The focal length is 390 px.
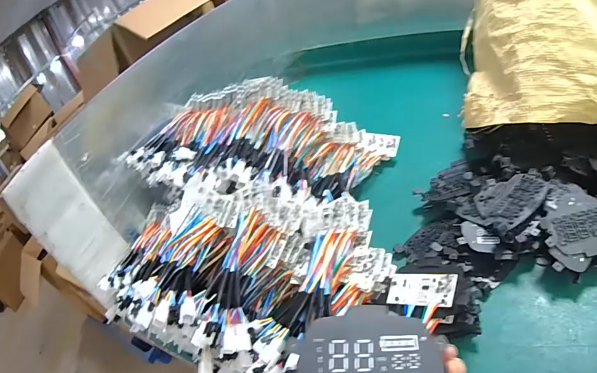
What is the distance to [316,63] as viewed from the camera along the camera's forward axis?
1.225 m

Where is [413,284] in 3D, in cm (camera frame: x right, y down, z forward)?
(12.4, 10.7, 40.0)

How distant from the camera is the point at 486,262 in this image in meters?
0.441

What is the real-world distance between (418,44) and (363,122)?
1.021 ft

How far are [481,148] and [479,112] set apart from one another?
0.067 meters

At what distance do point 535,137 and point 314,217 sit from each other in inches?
13.71

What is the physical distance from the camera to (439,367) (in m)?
0.239

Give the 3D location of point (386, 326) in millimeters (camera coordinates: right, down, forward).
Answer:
(59, 98, 255)

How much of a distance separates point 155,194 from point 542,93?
850 mm

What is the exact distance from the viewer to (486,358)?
1.181ft

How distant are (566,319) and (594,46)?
36.5 cm

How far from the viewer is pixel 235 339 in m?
0.427

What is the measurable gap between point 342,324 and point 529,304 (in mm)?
270

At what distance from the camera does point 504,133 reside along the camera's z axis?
1.742 feet

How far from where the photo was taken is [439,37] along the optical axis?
1130 millimetres

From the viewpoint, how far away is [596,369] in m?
0.278

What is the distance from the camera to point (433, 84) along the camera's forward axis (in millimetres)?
1143

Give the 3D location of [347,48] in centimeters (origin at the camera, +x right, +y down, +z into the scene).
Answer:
(13.7, -44.9, 120.5)
